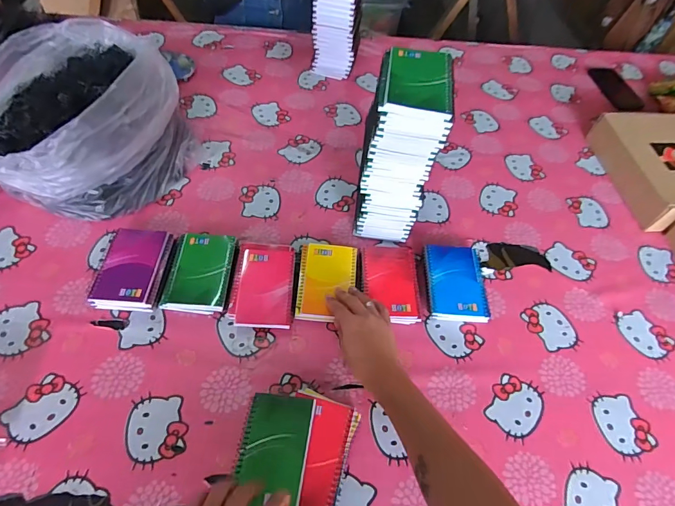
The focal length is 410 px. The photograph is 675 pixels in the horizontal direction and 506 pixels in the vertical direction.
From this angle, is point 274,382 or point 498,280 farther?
point 498,280

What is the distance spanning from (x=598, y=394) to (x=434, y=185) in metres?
0.453

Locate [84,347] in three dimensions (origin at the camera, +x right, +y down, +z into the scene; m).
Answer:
(-0.360, 0.134, 0.576)

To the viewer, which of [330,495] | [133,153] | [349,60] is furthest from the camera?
[349,60]

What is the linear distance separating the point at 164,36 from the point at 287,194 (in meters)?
0.635

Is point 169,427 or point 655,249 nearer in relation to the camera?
point 169,427

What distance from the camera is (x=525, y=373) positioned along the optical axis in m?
0.607

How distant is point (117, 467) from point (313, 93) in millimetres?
821

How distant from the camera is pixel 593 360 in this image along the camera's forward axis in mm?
632

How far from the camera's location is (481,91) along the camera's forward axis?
3.444ft

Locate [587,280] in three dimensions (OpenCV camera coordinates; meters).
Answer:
(0.445, 0.049, 0.720)

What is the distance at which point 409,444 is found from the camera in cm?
44.3

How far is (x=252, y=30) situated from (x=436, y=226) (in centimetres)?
78.5

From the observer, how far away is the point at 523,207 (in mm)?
801

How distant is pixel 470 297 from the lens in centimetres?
64.7

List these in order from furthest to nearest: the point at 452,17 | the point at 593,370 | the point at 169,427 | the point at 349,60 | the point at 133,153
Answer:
the point at 452,17 > the point at 349,60 > the point at 133,153 > the point at 593,370 > the point at 169,427

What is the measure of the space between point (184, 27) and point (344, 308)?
0.960 metres

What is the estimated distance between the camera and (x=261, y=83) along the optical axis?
3.217ft

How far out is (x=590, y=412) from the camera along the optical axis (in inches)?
23.14

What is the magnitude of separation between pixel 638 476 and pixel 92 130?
91.4cm

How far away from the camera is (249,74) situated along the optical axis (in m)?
0.994

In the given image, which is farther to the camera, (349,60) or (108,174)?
(349,60)

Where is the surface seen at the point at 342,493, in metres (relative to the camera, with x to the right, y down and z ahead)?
(0.006, 0.297, 0.500)
